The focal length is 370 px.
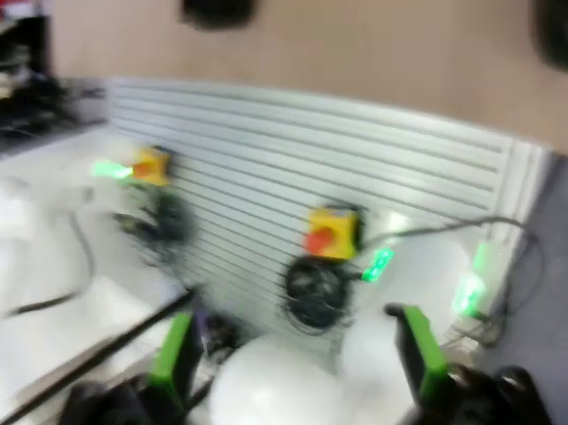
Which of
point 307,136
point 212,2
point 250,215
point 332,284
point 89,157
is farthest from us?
point 89,157

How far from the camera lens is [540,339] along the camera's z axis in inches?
48.66

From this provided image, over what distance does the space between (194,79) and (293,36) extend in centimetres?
19.5

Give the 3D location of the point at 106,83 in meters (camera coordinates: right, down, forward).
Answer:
(-0.512, -0.369, 0.947)

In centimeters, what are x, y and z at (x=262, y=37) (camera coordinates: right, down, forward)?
(-2.9, -23.3, 46.0)

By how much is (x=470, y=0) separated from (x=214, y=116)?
55.3cm

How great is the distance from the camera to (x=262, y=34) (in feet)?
1.502

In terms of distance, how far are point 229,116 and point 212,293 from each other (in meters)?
0.484

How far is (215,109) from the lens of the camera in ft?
2.413

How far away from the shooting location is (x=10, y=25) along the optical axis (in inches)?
54.71

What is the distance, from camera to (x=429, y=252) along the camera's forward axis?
1.697 ft

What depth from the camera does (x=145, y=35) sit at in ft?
1.929

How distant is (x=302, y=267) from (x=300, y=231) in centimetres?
7.0

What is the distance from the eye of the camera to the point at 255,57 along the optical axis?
479 mm

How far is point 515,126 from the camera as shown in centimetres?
32.8

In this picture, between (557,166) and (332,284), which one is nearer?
(332,284)

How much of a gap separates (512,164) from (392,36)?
25.6cm

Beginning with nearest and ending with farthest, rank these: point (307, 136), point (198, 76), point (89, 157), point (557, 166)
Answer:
1. point (198, 76)
2. point (307, 136)
3. point (89, 157)
4. point (557, 166)

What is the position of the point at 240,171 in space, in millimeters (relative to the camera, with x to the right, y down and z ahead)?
(-89, -84, 756)

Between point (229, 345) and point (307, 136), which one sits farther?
point (229, 345)

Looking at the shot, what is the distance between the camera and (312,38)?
0.423 meters

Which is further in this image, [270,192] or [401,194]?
[270,192]

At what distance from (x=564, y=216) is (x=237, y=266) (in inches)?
43.97
